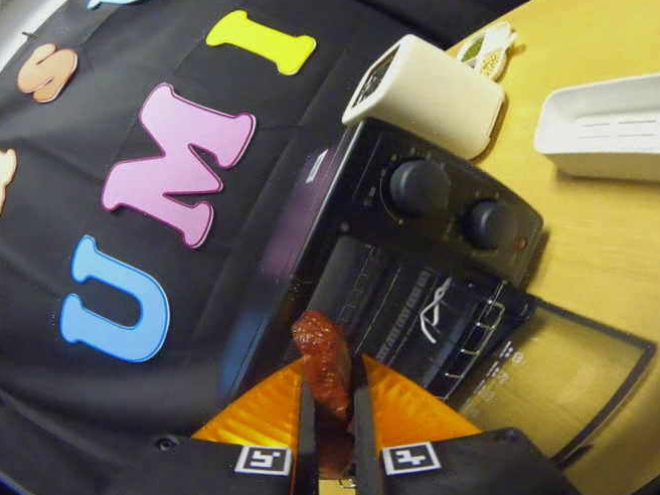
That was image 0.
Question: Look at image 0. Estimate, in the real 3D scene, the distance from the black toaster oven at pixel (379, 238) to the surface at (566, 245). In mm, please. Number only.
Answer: 157

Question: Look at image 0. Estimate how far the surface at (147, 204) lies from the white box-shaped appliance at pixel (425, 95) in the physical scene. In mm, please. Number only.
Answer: 657

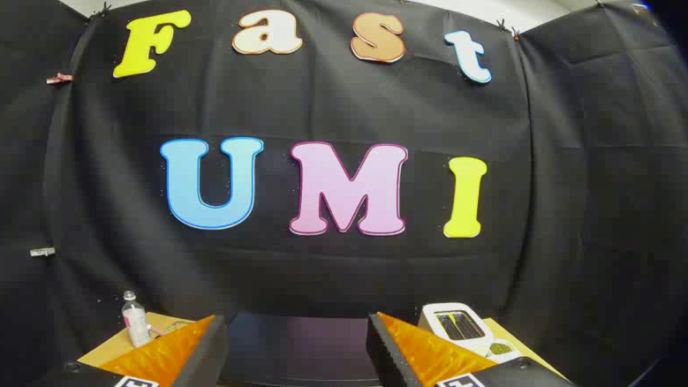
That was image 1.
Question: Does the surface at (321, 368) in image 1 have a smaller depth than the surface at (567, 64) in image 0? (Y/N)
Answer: N

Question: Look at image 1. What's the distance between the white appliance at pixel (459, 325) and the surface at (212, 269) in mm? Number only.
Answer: 700

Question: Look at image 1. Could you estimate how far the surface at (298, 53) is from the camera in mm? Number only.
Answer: 851

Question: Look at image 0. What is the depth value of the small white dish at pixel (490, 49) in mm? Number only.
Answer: 370

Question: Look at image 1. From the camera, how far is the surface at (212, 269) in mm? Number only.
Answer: 779

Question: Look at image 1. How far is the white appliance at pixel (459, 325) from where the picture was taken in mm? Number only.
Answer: 519

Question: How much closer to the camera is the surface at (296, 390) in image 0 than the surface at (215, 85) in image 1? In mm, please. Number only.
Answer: 680

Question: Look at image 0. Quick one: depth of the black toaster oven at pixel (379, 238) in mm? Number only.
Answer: 188

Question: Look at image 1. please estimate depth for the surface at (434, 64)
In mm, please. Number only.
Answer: 954

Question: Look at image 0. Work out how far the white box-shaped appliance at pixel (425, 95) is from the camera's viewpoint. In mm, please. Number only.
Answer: 305

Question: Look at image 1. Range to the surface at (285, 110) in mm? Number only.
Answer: 840

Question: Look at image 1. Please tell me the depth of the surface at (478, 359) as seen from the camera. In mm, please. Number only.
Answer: 88

